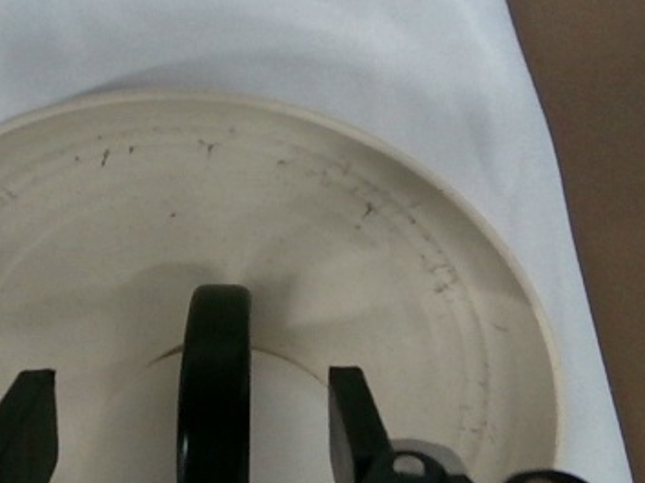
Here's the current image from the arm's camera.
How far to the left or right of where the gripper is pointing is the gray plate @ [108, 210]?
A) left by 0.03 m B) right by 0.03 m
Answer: A
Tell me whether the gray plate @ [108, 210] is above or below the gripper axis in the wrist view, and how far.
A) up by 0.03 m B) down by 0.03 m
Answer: A
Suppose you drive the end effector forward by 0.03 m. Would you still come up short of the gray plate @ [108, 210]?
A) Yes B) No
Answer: A
